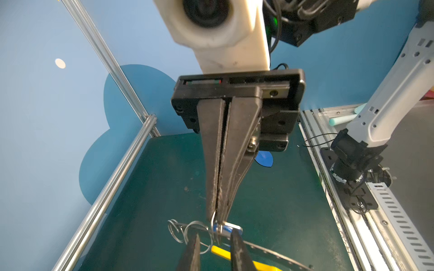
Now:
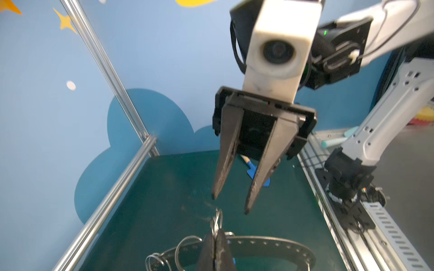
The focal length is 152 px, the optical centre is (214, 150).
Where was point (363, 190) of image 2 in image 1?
[370, 170]
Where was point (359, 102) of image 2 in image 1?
[375, 75]
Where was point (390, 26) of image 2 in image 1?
out of view
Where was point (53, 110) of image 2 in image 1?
[45, 92]
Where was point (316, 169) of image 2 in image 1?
[321, 149]
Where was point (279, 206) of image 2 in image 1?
[281, 186]
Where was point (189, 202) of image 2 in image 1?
[192, 182]
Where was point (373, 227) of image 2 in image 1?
[375, 208]
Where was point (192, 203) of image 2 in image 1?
[194, 183]
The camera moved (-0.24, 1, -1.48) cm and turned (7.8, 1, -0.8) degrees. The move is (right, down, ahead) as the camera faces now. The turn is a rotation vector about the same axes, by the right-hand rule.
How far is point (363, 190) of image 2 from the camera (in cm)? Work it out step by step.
In image 1: (370, 170)
Lens distortion: small
Corrected for the turn = (370, 170) rotated by (-7.8, -1, 0.8) degrees = (369, 193)
Shift in x = 369 - 363 = 6 px, too small to triangulate
Depth ~ 44.5 cm
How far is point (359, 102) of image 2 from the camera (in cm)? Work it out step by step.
In image 1: (375, 75)
Lens distortion: small
Corrected for the turn = (375, 75) rotated by (-7.8, -1, 0.8) degrees = (362, 102)
Shift in x = 362 - 359 = 3 px, too small to triangulate
Depth ~ 59.7 cm
